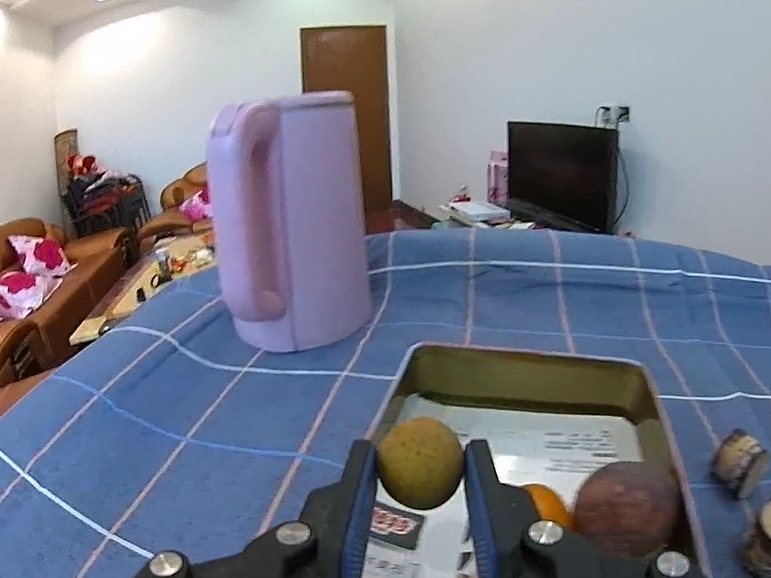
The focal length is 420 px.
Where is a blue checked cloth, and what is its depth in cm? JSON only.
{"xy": [186, 439], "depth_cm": 25.0}
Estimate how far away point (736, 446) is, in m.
0.19
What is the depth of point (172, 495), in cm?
20.7
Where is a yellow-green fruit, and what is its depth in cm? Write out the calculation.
Pixel: (421, 452)
Edge pixels: (420, 417), (420, 509)
Size in the image = 509 - 417 = 92 px
Actual size ~ 2.6 cm
Depth = focal length * actual size / size in the image = 420 * 2.6 / 92 = 11.9 cm
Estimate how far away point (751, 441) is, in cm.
18.9
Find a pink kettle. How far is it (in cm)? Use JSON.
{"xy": [282, 161], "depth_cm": 28.3}
